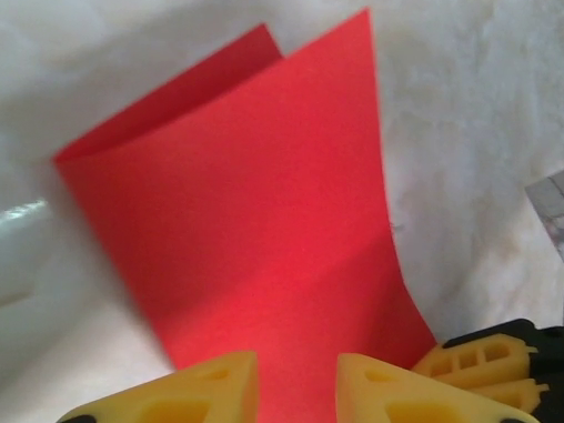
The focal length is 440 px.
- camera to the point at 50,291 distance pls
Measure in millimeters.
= 105
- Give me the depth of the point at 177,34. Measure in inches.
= 5.0
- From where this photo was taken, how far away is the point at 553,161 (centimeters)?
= 31.9
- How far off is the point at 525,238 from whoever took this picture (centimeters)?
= 28.2
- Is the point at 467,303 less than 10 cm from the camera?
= no
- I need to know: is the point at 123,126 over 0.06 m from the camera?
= yes
